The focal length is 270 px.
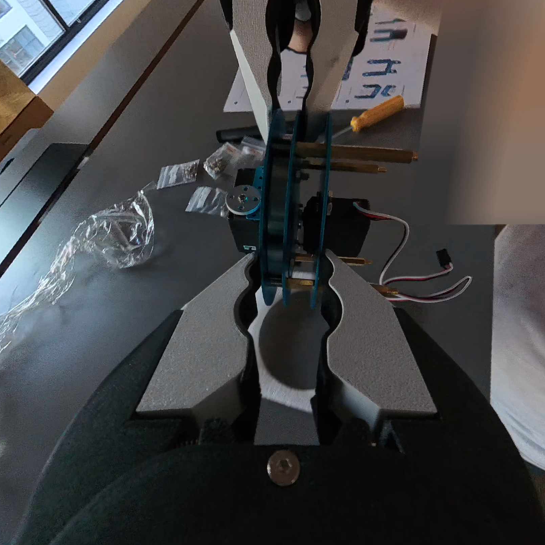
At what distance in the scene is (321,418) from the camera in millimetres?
213

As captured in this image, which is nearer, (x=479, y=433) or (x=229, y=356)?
(x=479, y=433)

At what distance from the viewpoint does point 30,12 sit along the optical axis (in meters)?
2.951

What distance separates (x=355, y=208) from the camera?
164 mm

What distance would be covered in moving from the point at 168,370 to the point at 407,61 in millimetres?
483

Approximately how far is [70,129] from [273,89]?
1.802ft

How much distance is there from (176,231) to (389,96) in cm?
32.9

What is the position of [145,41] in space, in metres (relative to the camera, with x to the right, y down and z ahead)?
(-0.271, -0.496, 0.622)

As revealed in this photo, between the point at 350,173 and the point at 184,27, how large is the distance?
563mm

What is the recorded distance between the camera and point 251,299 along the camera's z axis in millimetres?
105

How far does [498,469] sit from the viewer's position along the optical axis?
49 millimetres

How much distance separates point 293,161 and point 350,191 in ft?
0.655

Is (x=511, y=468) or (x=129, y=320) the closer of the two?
(x=511, y=468)

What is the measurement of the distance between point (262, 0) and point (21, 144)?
2.228m

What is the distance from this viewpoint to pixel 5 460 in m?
0.277

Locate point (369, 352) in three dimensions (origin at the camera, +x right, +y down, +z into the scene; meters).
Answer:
(0.028, 0.023, 0.075)

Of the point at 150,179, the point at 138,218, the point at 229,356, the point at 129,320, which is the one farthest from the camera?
the point at 150,179

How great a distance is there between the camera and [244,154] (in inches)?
14.73

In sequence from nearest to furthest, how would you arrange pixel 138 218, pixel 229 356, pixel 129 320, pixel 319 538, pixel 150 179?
pixel 319 538, pixel 229 356, pixel 129 320, pixel 138 218, pixel 150 179

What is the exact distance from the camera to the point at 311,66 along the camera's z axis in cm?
14.7

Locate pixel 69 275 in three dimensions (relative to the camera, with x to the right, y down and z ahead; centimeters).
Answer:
(-25.0, 0.6, 35.6)

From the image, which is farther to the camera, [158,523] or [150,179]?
[150,179]

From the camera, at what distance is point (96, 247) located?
1.139ft
